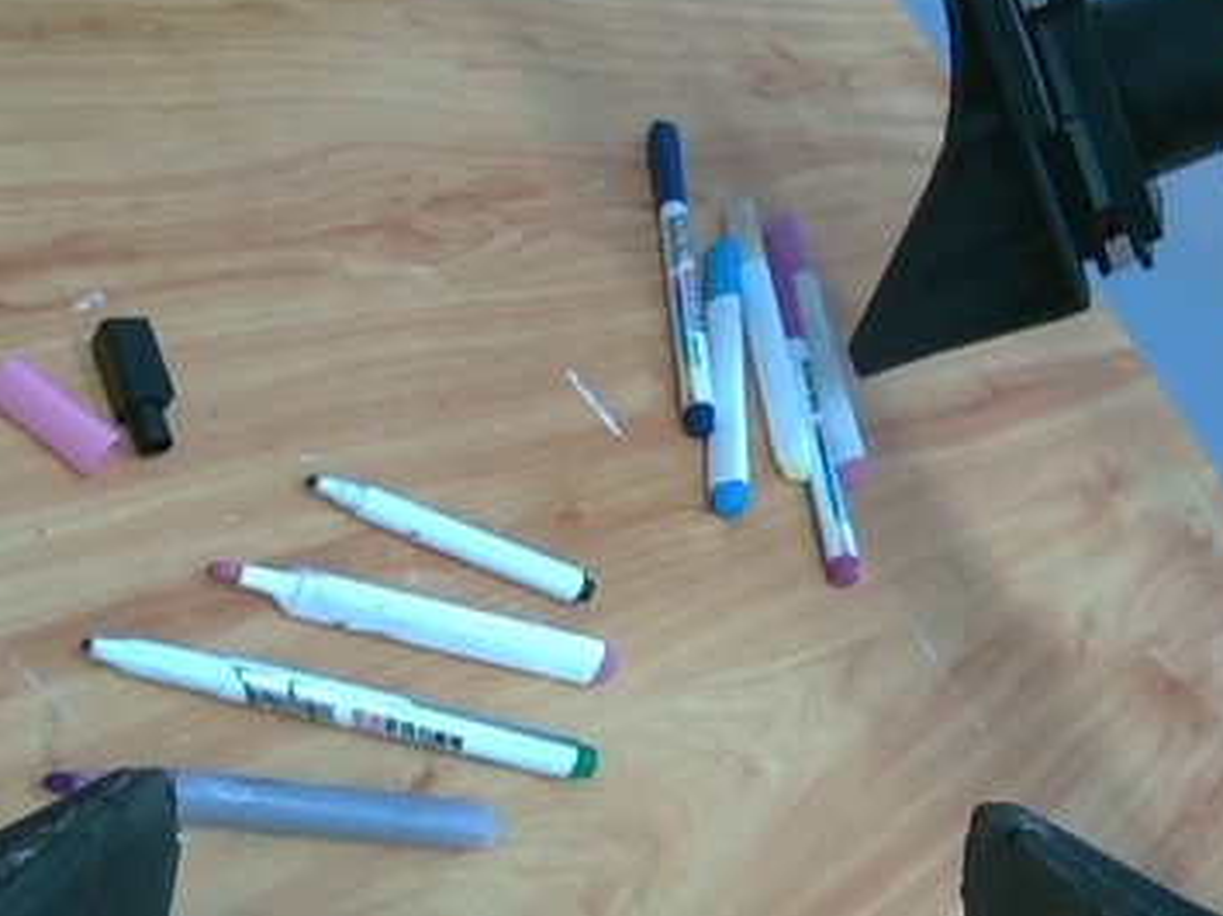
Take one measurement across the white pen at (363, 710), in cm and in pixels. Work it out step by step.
Physical size ≈ 13.0 cm
Opposite edges: (84, 640), (597, 769)
Size in pixels = √((597 − 84)² + (769 − 640)²) = 529 px
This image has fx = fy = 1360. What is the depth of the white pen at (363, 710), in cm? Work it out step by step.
Depth = focal length × physical size ÷ size in pixels = 1360 × 13.0 ÷ 529 = 33.4 cm
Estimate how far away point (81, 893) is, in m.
0.123
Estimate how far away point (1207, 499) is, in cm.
64.4
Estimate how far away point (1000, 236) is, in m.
0.406
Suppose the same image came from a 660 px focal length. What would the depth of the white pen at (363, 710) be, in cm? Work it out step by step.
Depth = focal length × physical size ÷ size in pixels = 660 × 13.0 ÷ 529 = 16.2 cm
